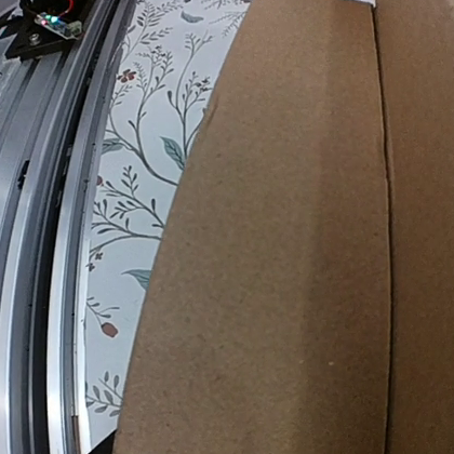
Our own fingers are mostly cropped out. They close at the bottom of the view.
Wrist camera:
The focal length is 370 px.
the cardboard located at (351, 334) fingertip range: 4.4cm
